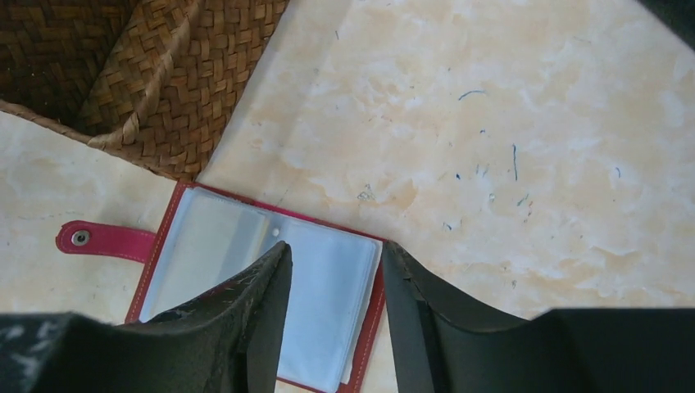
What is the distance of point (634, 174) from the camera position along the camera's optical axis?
0.228 m

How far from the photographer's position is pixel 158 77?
17.2 centimetres

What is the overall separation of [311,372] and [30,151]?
0.844ft

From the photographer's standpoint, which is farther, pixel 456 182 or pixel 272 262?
pixel 456 182

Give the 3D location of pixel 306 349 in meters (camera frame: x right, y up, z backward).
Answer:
(-0.026, -0.094, -0.222)

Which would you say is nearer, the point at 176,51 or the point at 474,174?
the point at 176,51

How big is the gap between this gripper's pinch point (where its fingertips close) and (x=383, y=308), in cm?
9.6

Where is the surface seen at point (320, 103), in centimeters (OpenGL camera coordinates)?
(-1.9, 6.7, -24.9)

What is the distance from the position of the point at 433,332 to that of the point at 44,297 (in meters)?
0.287

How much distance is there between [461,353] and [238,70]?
0.226 meters

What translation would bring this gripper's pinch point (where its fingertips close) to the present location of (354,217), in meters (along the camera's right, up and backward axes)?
(0.008, 0.008, -0.087)

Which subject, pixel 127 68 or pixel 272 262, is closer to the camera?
pixel 272 262

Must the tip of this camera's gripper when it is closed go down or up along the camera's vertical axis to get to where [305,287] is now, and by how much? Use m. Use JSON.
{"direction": "down", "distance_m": 0.036}

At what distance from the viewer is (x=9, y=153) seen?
25.8 centimetres

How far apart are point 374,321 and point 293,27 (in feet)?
0.702

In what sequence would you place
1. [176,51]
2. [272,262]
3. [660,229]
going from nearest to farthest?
[272,262]
[176,51]
[660,229]

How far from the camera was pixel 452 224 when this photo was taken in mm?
231

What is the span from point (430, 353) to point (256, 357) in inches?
1.75

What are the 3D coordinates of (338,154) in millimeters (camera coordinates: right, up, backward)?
(-7, 30, -243)

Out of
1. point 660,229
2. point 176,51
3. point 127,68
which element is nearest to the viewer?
point 176,51

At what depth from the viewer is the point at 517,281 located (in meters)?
0.224

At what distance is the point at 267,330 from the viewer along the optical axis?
10.3 cm

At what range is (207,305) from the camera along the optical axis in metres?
0.081

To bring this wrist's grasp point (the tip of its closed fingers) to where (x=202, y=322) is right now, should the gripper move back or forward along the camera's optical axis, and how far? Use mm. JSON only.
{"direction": "back", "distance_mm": 82}

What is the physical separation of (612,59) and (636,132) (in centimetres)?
5.3

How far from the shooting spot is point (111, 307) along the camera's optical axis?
0.238 m

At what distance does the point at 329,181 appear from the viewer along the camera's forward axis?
0.241 m
